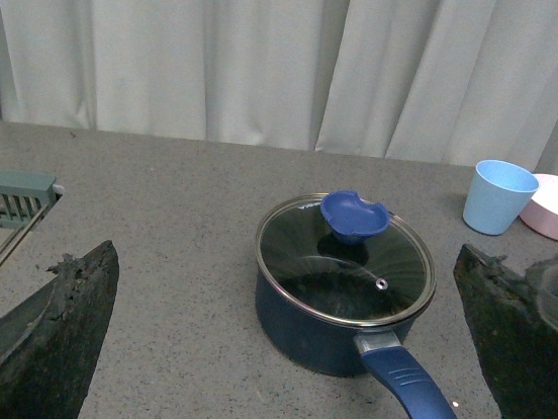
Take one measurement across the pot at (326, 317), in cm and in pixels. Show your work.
Physical size ≈ 15.5 cm
Edge pixels: (261, 323), (431, 299)
Size in the image = sqrt((431 - 261)^2 + (323 - 299)^2) = 172 px
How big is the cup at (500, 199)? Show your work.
Physical size ≈ 10.4 cm
Edge pixels: (490, 234), (511, 163)
Size in the image = sqrt((511 - 490)^2 + (234 - 163)^2) = 74 px
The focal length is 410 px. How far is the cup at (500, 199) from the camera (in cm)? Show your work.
Distance = focal length * physical size / size in the image = 410 * 10.4 / 74 = 57.6 cm
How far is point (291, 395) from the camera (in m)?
0.35
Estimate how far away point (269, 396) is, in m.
0.35
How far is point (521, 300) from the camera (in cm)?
7.8
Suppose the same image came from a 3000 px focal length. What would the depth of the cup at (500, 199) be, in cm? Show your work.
Distance = focal length * physical size / size in the image = 3000 * 10.4 / 74 = 421.6 cm
